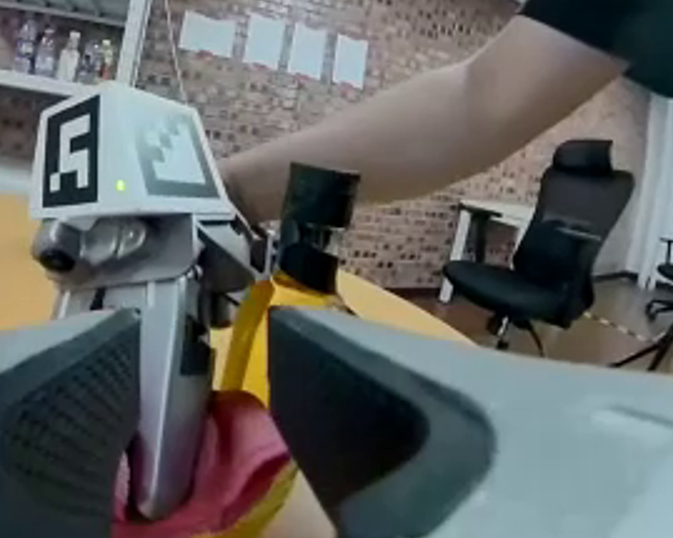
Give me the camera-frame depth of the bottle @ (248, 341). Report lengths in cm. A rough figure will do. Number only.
18

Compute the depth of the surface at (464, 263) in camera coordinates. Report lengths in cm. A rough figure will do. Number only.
190

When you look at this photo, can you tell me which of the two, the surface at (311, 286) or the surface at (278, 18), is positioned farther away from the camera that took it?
surface at (278, 18)

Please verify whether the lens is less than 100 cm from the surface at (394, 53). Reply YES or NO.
NO

